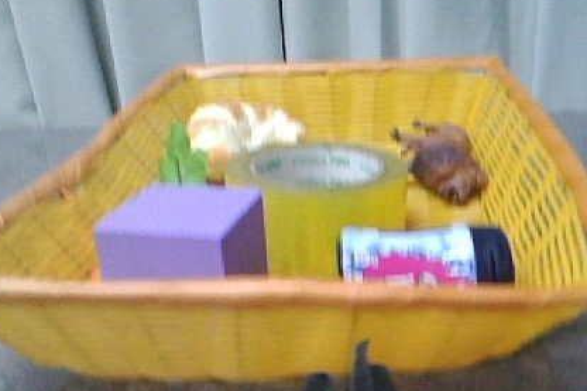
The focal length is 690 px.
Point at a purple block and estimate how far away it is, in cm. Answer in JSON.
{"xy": [181, 233], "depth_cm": 30.0}
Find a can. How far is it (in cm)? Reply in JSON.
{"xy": [426, 257], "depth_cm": 31.1}
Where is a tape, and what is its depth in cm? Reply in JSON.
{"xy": [316, 202], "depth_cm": 37.0}
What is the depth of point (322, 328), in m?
0.273
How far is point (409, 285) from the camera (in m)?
0.259
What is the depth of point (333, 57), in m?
0.750
